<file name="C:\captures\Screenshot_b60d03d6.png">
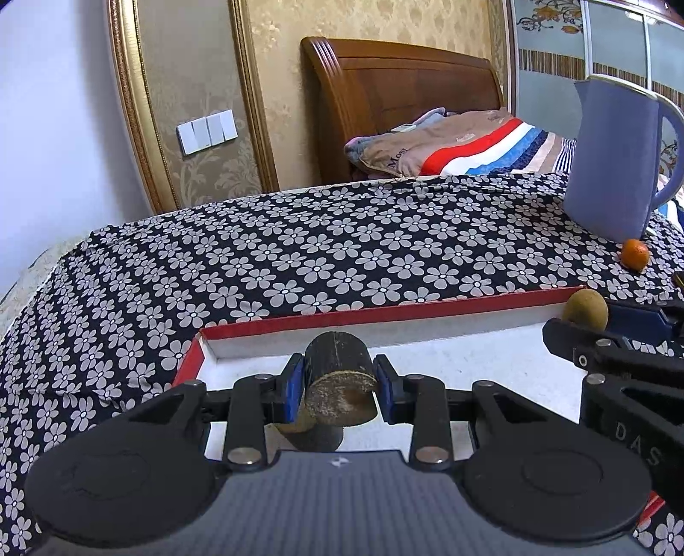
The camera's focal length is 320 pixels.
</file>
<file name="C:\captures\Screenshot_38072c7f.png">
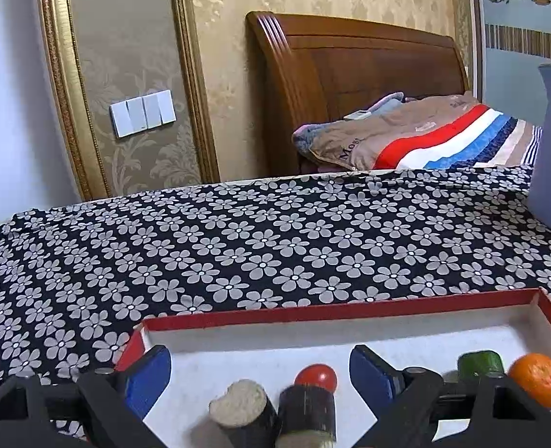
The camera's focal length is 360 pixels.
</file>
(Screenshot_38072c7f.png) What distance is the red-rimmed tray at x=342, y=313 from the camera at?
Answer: About 24.5 centimetres from the camera.
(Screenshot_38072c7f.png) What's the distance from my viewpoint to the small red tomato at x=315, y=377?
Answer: Approximately 20.5 centimetres.
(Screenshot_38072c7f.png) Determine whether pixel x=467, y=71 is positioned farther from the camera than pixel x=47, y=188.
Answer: Yes
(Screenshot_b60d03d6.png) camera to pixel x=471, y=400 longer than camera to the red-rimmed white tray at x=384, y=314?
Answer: No
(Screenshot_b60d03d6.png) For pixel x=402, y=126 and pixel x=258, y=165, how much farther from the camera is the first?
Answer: by 24.6 centimetres
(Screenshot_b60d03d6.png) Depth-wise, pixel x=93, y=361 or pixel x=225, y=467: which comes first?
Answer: I'd say pixel x=225, y=467.
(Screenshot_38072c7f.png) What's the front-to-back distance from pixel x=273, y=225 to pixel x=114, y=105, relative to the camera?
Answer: Looks like 38.6 centimetres.
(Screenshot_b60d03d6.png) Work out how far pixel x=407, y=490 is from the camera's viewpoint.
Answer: Roughly 5.0 centimetres.
